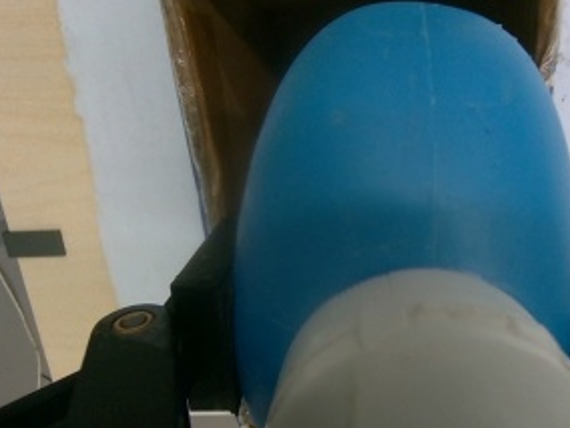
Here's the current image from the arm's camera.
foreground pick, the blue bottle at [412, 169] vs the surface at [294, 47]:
the blue bottle at [412, 169]
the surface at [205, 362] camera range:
8 centimeters
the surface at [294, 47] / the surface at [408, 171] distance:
22 centimeters
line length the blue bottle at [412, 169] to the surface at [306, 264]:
2 centimeters
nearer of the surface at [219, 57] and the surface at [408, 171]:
the surface at [408, 171]
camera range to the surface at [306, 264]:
7 centimeters
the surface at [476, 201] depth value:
6 centimeters
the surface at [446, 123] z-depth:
7 centimeters
